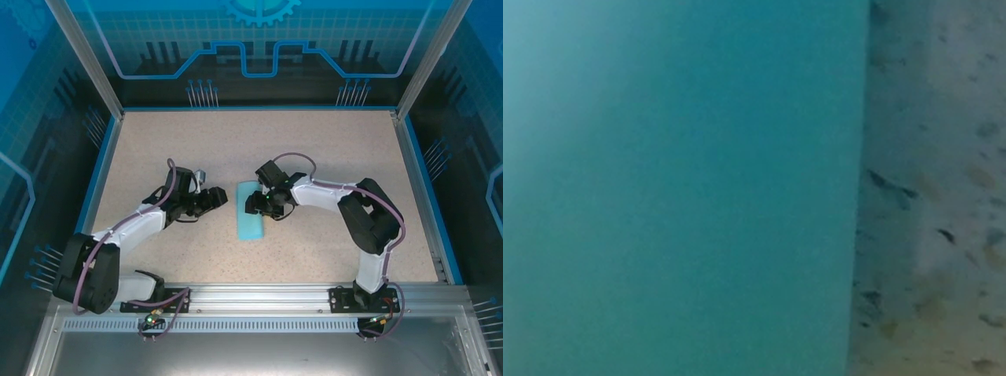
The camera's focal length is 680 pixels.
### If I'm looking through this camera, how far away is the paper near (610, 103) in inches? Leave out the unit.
3.1

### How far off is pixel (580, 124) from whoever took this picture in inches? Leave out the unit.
3.1

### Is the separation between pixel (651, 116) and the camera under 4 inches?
yes

